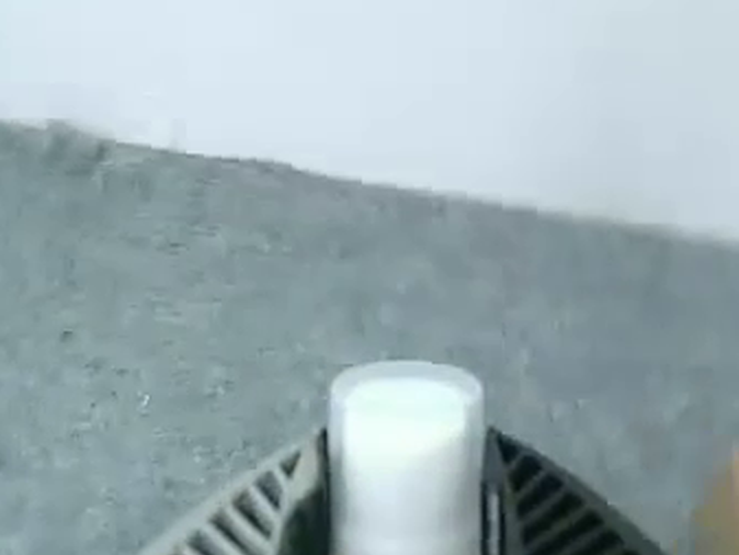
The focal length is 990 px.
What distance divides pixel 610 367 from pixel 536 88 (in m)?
0.129

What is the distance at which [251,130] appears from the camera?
1.562 feet

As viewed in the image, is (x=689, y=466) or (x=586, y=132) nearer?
(x=689, y=466)

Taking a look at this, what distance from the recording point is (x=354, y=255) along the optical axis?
47.1 centimetres

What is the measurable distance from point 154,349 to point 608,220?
0.746 ft

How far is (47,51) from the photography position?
0.459 meters

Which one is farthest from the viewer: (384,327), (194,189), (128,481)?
(194,189)

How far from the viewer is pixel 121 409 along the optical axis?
0.408 metres

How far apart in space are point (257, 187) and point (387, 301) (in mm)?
96

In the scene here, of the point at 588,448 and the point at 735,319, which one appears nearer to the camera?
the point at 588,448

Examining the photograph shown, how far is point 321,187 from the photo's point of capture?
0.500 m

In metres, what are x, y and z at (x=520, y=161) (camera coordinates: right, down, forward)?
(0.072, -0.056, 0.471)

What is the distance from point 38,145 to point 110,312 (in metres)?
0.120

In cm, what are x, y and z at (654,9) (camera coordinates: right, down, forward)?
(11.9, -11.1, 41.0)

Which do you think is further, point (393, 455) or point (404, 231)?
point (404, 231)

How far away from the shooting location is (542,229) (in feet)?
1.598

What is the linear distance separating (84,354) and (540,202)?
223 mm

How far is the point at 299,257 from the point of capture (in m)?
0.468

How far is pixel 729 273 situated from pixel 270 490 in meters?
0.403

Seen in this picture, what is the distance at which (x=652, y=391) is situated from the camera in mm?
420

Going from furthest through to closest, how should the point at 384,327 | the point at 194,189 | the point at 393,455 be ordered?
the point at 194,189
the point at 384,327
the point at 393,455

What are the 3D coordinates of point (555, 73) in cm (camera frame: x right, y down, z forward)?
(8.2, -9.0, 43.6)

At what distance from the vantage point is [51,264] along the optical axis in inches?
18.19
